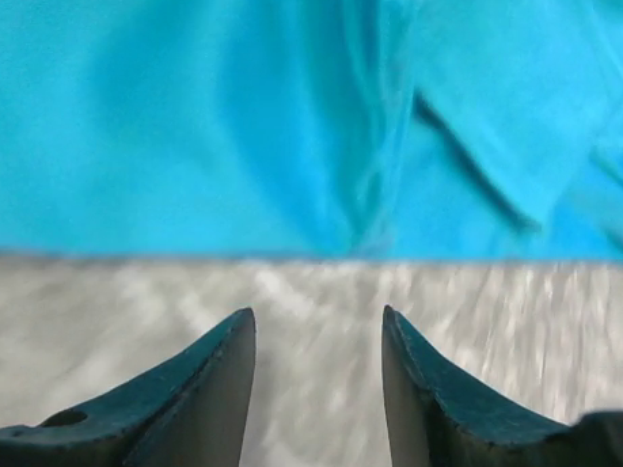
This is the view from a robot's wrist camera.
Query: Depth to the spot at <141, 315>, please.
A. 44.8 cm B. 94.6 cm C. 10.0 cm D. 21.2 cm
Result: D. 21.2 cm
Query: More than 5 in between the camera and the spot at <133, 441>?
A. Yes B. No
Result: B. No
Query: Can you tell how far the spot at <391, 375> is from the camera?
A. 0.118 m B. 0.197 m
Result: A. 0.118 m
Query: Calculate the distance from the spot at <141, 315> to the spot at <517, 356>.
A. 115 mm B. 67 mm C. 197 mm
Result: C. 197 mm
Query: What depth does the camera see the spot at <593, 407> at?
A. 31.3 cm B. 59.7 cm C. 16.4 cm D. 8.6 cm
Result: A. 31.3 cm
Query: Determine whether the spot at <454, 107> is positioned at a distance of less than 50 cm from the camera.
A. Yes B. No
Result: A. Yes
